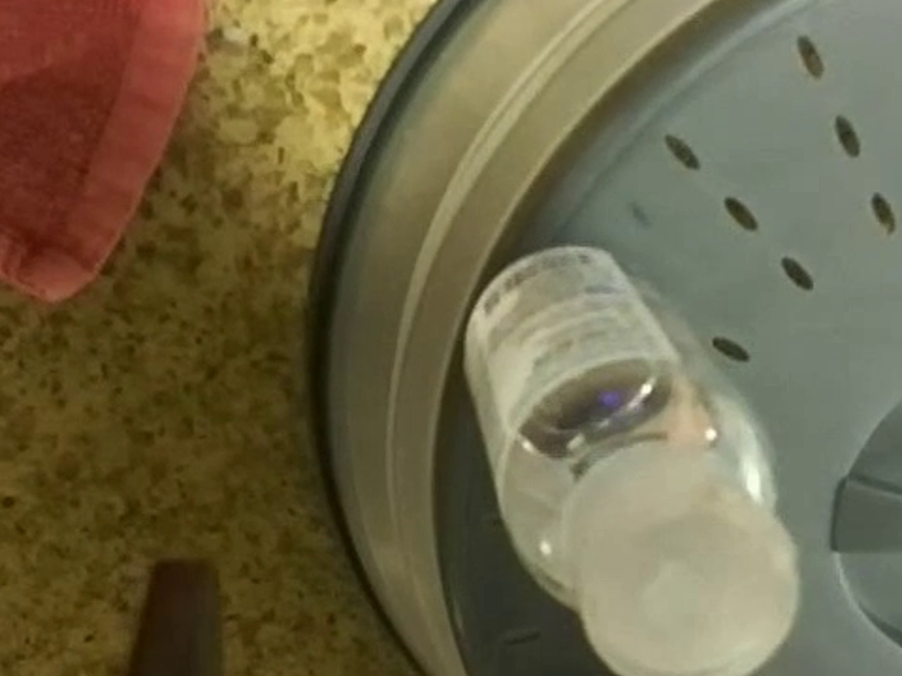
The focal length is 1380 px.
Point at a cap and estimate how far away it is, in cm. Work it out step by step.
Position in the image: (684, 556)
Edge pixels: (573, 590), (792, 542)
Size in the image = sqrt((792 - 573)**2 + (590 - 542)**2) = 224 px
Physical size ~ 2.4 cm
Distance from the camera = focal length * physical size / size in the image = 1380 * 2.4 / 224 = 14.8 cm
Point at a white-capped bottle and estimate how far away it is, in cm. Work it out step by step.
Position in the image: (616, 424)
Edge pixels: (499, 503), (763, 435)
Size in the image = sqrt((763 - 499)**2 + (503 - 435)**2) = 273 px
Physical size ~ 3.5 cm
Distance from the camera = focal length * physical size / size in the image = 1380 * 3.5 / 273 = 17.7 cm
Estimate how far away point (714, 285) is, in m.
0.235
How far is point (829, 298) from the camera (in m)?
0.235
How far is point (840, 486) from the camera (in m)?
0.248
